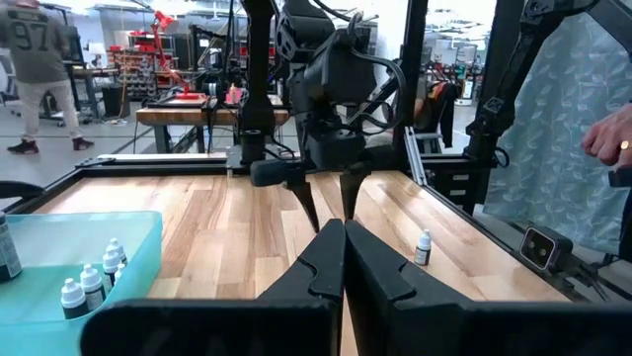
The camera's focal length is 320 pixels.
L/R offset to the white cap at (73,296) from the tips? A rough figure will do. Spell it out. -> Left: two hundred fifty-three millimetres
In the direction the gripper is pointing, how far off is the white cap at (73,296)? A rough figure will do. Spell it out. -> One hundred fifty-seven millimetres
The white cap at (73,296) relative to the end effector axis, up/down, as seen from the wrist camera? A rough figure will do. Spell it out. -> Down: one hundred fifty-eight millimetres
